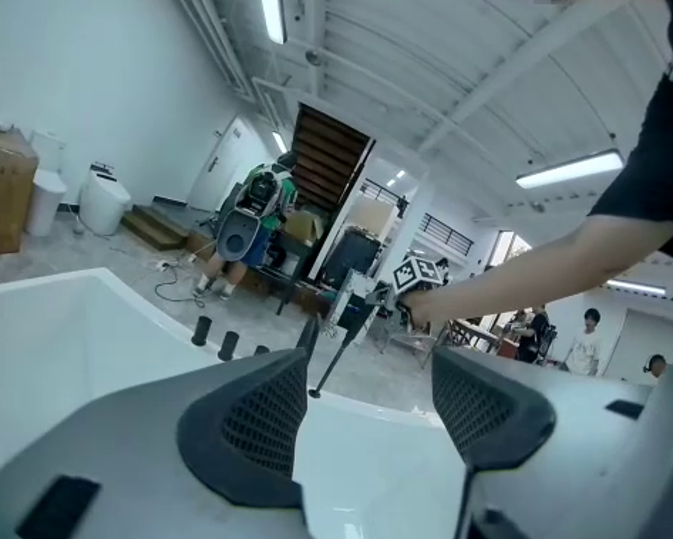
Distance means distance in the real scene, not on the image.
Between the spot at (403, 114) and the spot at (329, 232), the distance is 1.95 m.
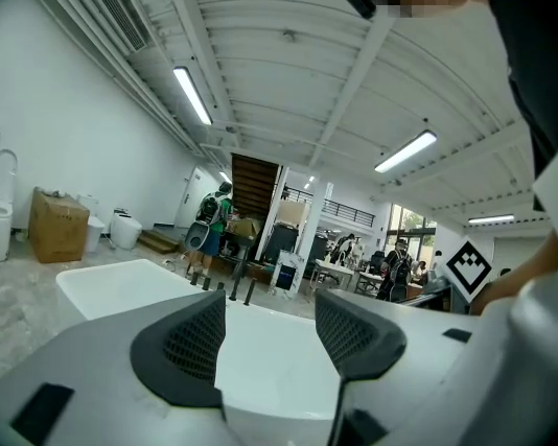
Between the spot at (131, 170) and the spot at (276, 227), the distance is 3.30 m.
